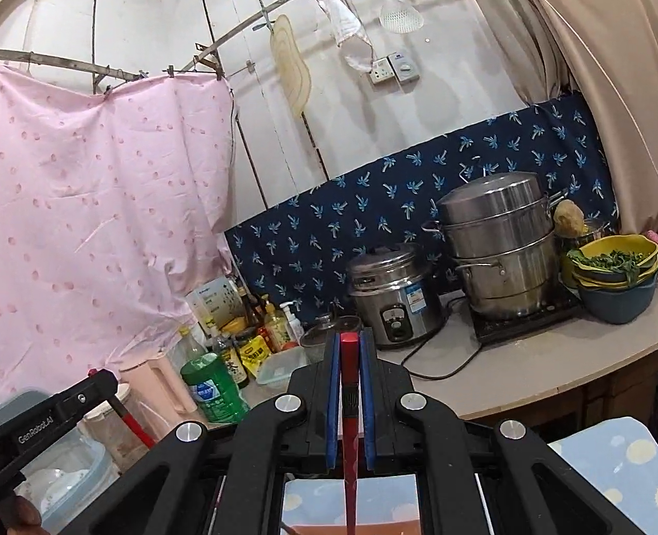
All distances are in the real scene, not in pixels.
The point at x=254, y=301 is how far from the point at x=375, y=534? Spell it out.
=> One hundred centimetres
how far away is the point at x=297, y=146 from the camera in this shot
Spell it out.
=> One hundred twenty centimetres
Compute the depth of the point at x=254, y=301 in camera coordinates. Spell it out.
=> One hundred nineteen centimetres
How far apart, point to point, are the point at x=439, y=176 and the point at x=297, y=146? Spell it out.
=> Fifty-six centimetres
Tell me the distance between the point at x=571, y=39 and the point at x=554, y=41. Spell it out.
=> Nine centimetres
